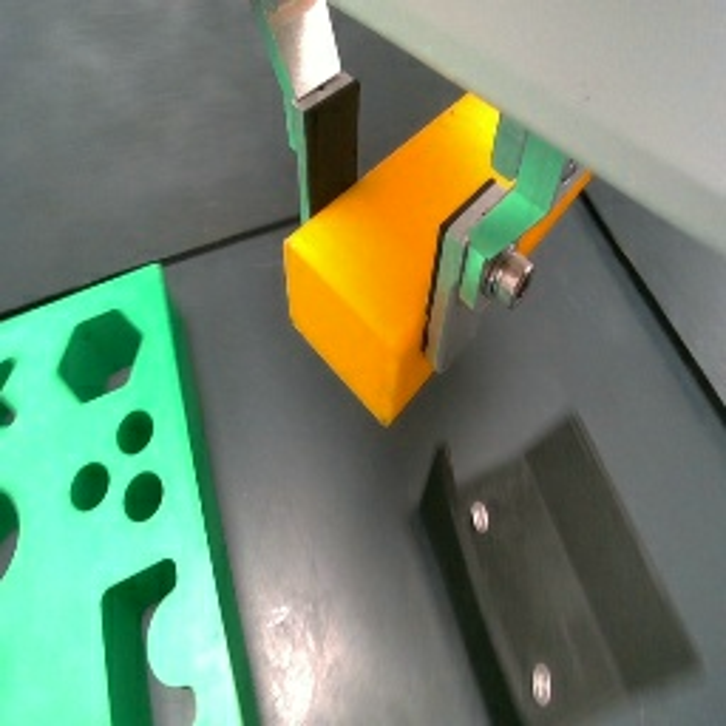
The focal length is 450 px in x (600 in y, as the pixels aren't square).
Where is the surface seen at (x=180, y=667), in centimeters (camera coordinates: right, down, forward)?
(-8.4, 10.9, 21.3)

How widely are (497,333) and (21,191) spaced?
0.373 m

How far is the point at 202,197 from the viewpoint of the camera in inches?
14.29

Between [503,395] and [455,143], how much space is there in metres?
0.186

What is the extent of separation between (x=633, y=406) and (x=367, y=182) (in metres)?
0.266

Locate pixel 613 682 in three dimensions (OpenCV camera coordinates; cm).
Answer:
(14.7, 13.4, 24.9)

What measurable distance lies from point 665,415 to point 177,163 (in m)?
0.398

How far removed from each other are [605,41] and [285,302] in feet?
1.017

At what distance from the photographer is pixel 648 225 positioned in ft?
1.169

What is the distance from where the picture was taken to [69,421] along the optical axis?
262 millimetres

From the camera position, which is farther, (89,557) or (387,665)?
(387,665)

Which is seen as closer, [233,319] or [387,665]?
[387,665]

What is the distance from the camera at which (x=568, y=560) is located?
274mm

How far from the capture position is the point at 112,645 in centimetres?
22.4

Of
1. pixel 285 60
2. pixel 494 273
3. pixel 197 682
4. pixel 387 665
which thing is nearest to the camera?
pixel 494 273

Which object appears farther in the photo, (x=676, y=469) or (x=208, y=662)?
(x=676, y=469)

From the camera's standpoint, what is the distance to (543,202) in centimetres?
10.0

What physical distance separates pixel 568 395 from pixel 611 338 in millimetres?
57

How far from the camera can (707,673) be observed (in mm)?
257

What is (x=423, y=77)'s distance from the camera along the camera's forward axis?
1.244ft

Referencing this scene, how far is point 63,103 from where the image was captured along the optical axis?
326mm

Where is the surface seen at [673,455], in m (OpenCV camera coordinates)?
(0.224, 0.047, 0.308)

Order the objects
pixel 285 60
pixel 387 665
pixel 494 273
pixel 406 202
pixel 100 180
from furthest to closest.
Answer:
pixel 100 180 > pixel 387 665 > pixel 406 202 > pixel 285 60 > pixel 494 273
